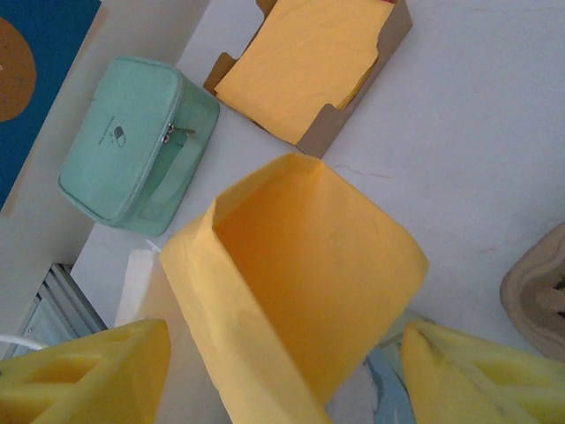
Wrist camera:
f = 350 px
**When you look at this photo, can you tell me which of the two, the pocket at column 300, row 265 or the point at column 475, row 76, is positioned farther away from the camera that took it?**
The more distant is the point at column 475, row 76.

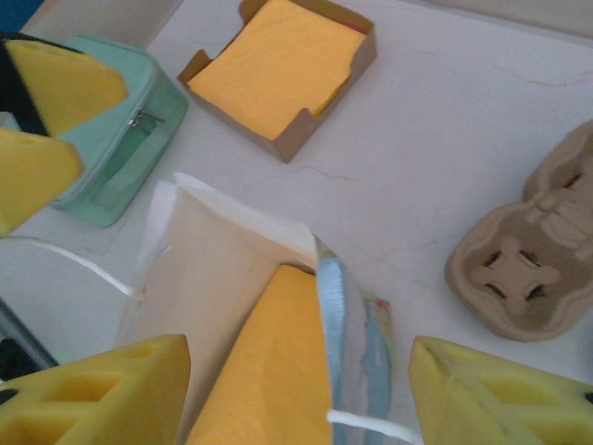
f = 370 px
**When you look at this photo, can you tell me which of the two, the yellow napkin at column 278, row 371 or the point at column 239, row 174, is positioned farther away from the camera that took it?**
The more distant is the point at column 239, row 174.

